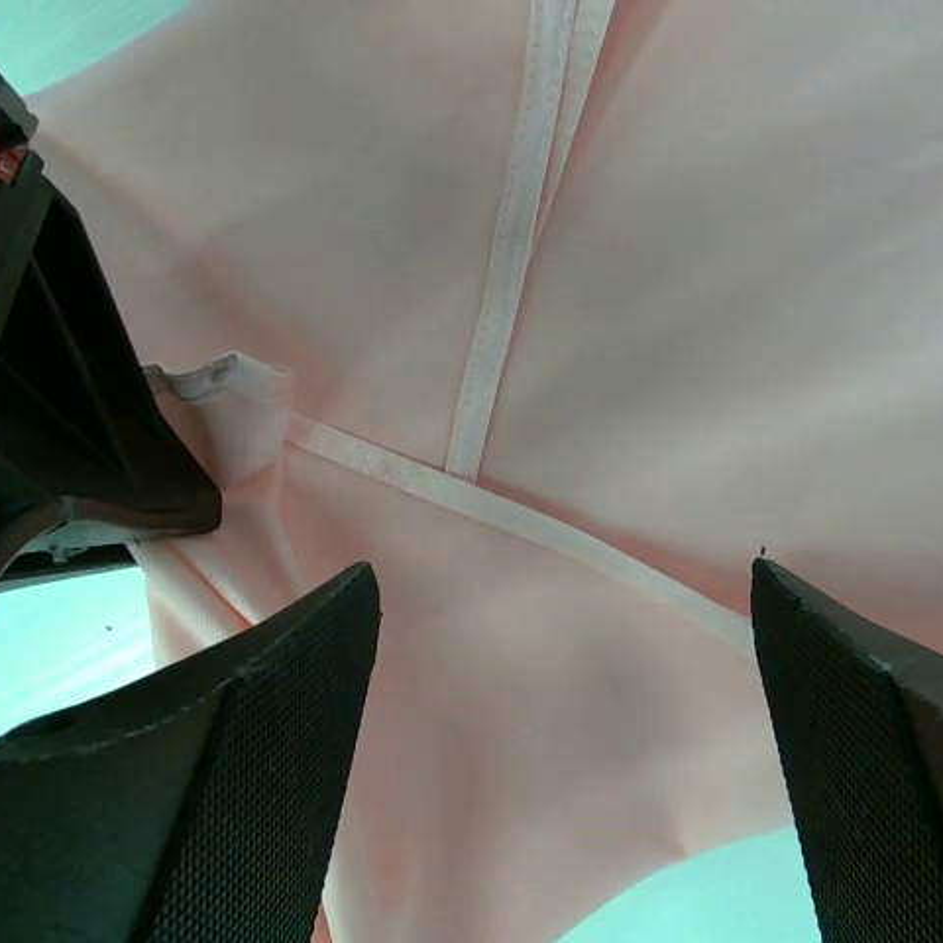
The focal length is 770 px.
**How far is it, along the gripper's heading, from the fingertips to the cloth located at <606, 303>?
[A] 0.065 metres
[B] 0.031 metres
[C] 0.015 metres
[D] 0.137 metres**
A

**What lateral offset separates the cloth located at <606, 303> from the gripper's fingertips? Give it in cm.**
right 1.1 centimetres

